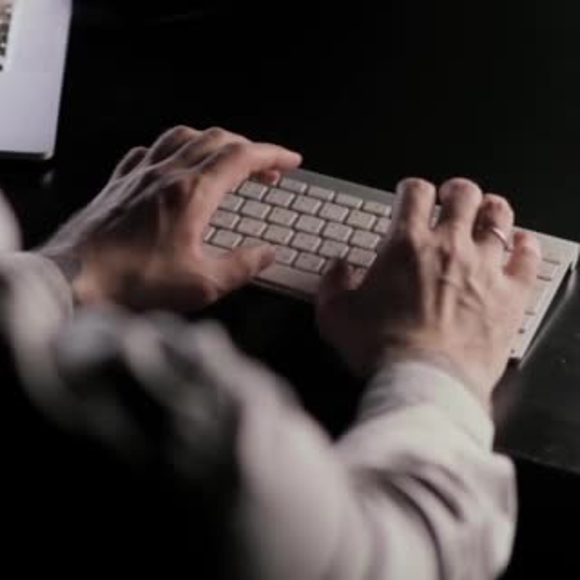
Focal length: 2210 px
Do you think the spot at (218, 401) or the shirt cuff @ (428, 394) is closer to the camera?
The spot at (218, 401).
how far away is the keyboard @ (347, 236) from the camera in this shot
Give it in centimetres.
Approximately 157.2 cm.
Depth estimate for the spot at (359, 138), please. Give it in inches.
Approximately 66.8 in.
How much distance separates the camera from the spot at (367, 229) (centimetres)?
Approximately 157.6 cm.
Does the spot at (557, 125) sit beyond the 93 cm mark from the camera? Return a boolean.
True
